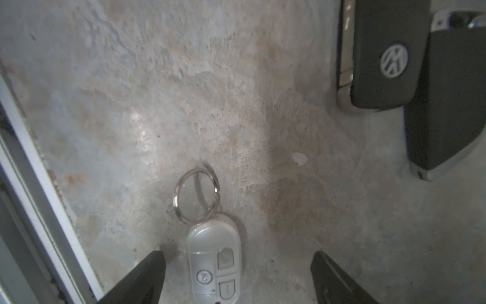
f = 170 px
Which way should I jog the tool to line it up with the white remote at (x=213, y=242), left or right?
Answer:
Left
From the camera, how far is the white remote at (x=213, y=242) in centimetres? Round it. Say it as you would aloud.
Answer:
Nine centimetres
